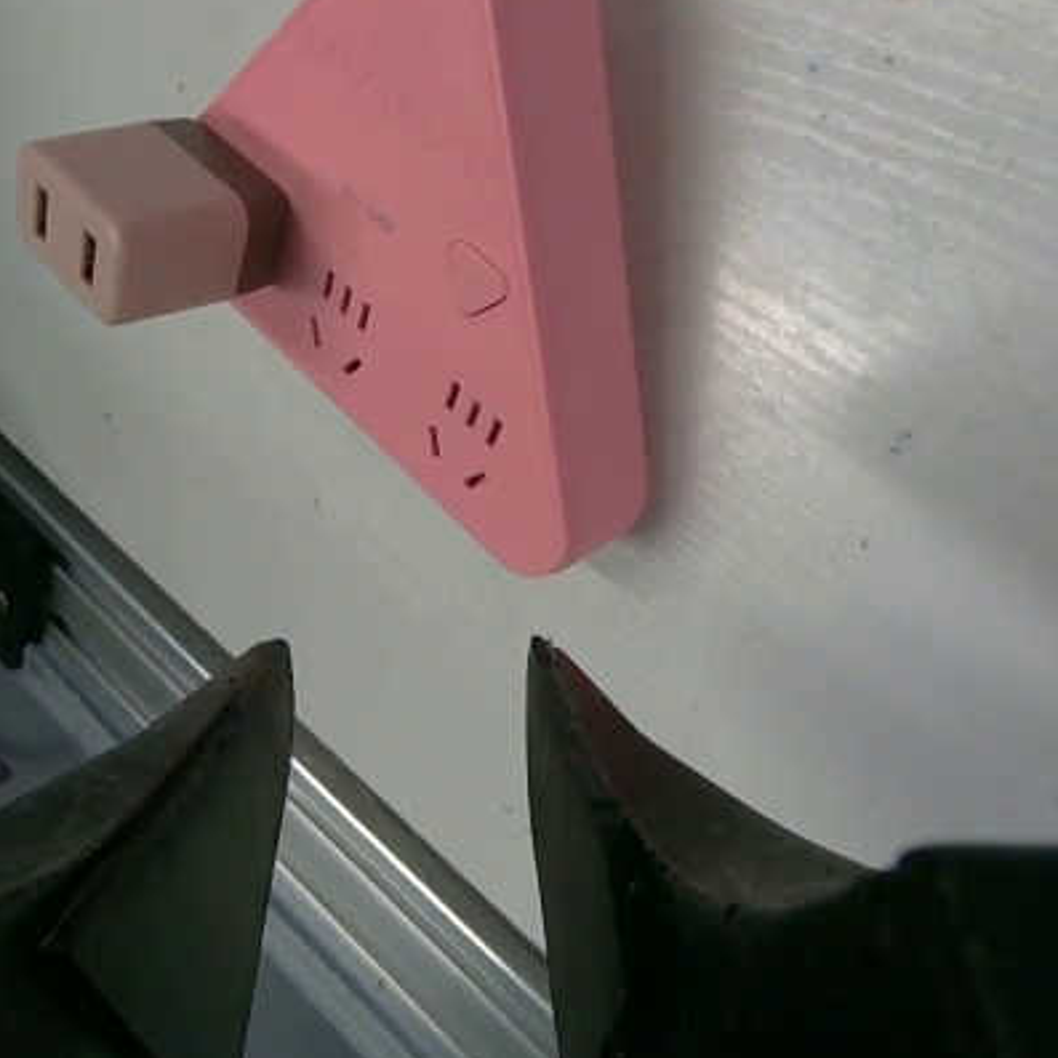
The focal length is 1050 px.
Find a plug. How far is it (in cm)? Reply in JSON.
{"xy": [150, 219], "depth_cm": 21.4}
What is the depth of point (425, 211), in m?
0.21
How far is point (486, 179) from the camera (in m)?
0.19
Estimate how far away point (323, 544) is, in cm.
31.5
